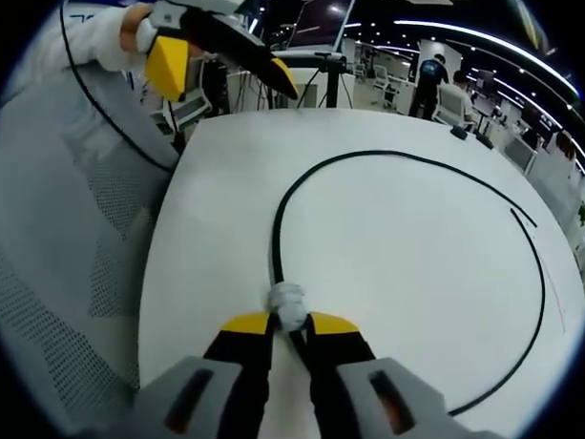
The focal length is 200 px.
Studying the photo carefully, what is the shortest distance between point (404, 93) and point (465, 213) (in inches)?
163.34

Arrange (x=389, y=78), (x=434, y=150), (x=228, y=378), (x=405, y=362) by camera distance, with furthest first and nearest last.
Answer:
1. (x=389, y=78)
2. (x=434, y=150)
3. (x=405, y=362)
4. (x=228, y=378)

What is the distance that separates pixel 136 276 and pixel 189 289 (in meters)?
0.081

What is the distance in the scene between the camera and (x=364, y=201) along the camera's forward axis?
0.205 m

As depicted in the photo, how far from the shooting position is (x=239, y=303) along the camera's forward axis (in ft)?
0.426

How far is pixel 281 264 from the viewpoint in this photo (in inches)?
5.85

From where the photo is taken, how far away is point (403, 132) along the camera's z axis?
381mm

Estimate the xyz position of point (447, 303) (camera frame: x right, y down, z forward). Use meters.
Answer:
(0.131, 0.070, 0.122)

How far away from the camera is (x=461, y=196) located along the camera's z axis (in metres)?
0.225

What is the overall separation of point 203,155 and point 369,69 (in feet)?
19.287

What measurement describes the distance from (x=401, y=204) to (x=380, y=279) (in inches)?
4.09

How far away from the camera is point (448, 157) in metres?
0.317

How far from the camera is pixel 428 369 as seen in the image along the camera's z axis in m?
0.087

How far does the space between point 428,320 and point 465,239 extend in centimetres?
12.2

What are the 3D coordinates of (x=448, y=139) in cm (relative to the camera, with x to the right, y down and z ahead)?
(43.6, -22.8, 40.7)

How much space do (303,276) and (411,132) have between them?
450mm

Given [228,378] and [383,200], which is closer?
[228,378]

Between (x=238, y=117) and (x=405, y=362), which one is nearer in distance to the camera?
(x=405, y=362)

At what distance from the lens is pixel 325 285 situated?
140mm

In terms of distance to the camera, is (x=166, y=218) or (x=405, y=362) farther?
(x=166, y=218)

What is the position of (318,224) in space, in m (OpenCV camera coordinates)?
(0.023, 0.005, 0.182)

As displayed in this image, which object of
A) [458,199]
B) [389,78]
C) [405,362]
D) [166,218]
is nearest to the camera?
[405,362]

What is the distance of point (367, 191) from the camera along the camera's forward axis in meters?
0.218
